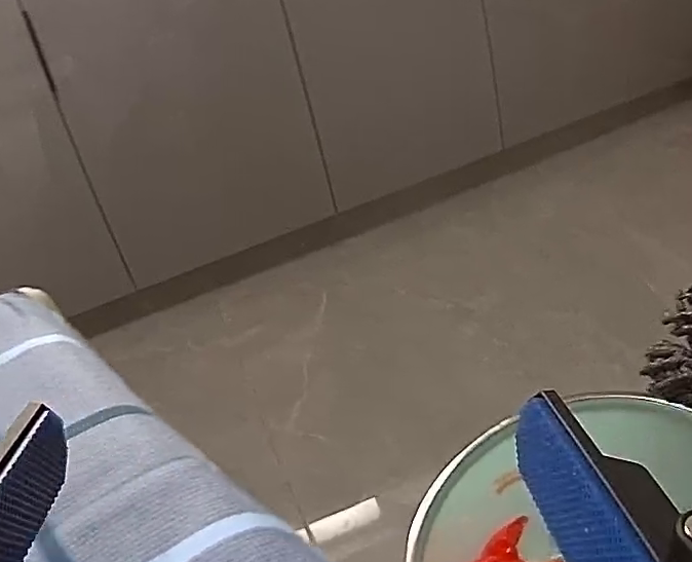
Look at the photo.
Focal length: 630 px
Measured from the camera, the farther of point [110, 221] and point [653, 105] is point [653, 105].
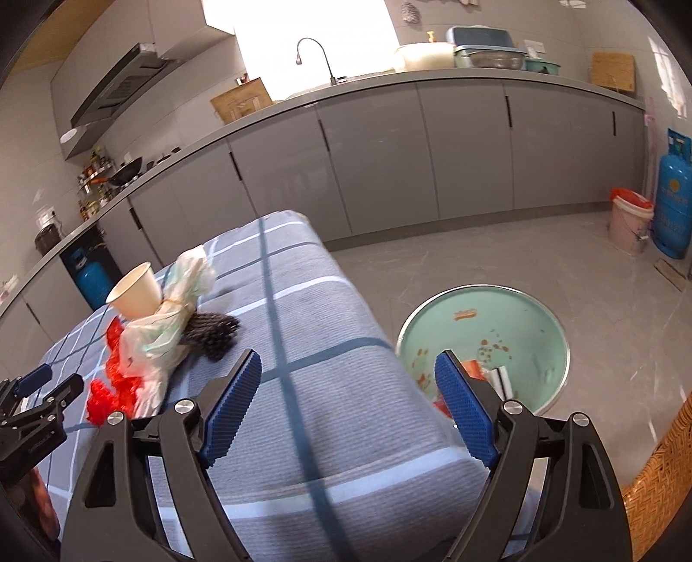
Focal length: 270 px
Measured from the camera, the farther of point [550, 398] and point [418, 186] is point [418, 186].
